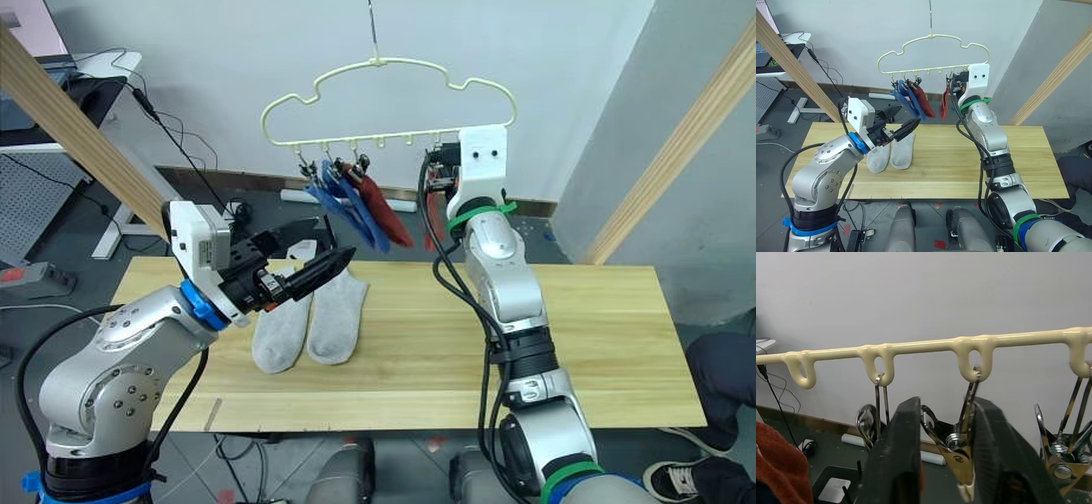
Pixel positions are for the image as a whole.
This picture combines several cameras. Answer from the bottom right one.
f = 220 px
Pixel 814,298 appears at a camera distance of 0.85 m.
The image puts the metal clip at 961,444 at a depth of 0.10 m.
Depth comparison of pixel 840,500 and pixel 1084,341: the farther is pixel 840,500.
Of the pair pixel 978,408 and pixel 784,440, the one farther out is pixel 784,440.
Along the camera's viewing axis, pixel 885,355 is 0.10 m out.
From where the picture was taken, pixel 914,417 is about 0.08 m away.
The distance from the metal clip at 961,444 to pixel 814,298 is 0.94 m.
